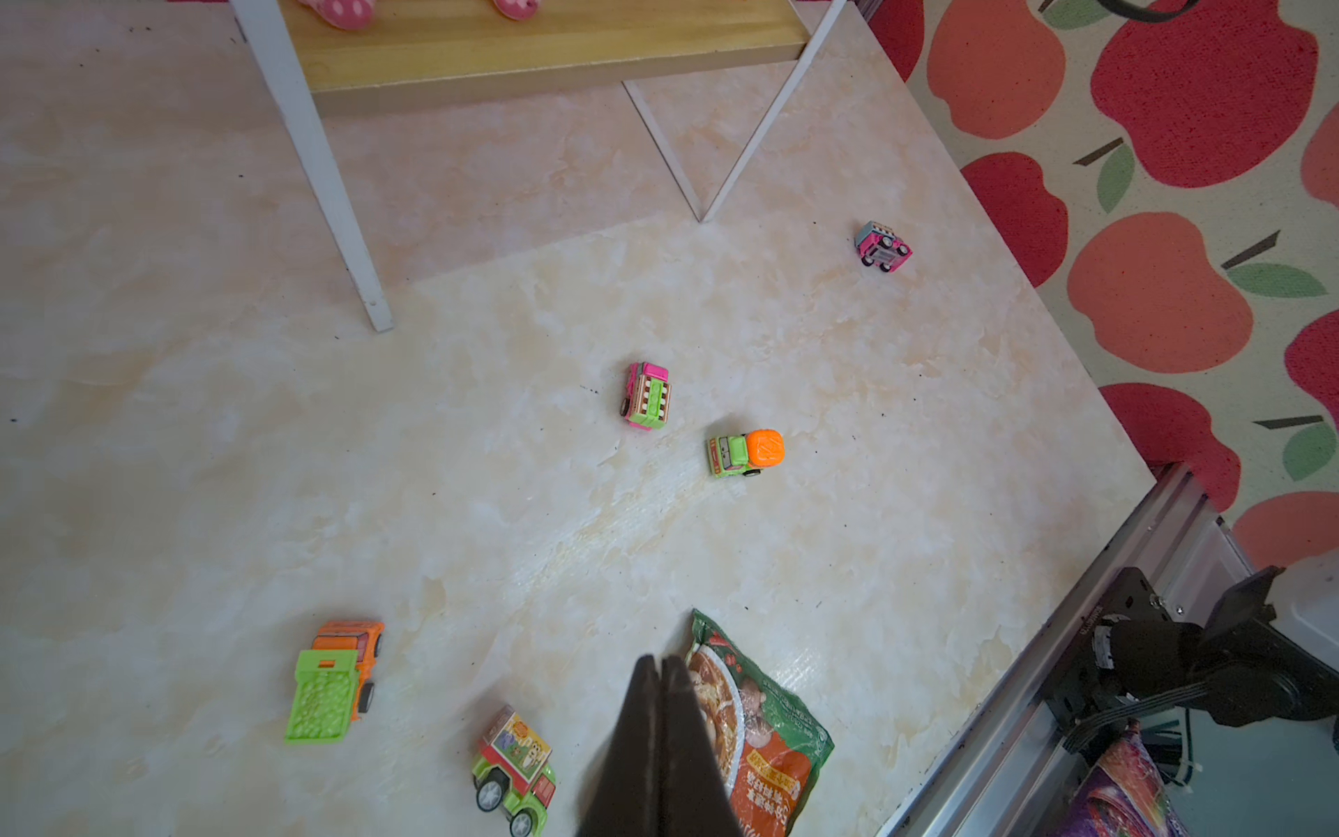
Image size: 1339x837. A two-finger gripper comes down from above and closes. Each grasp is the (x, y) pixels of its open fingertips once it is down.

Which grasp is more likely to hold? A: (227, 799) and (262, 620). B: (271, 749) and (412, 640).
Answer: B

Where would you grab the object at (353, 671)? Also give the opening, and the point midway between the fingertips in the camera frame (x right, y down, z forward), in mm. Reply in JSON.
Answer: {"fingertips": [[282, 678], [398, 671]], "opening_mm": 52, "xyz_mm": [-166, 130, 245]}

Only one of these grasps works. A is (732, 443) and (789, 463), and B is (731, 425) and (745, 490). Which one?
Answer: B

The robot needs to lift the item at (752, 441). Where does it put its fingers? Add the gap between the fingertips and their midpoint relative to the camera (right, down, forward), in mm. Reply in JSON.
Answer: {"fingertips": [[734, 426], [743, 488]], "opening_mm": 46, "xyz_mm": [62, 35, 364]}

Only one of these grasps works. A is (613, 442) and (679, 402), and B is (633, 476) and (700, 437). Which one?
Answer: A

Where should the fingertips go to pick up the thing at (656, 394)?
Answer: [[612, 391], [672, 412]]

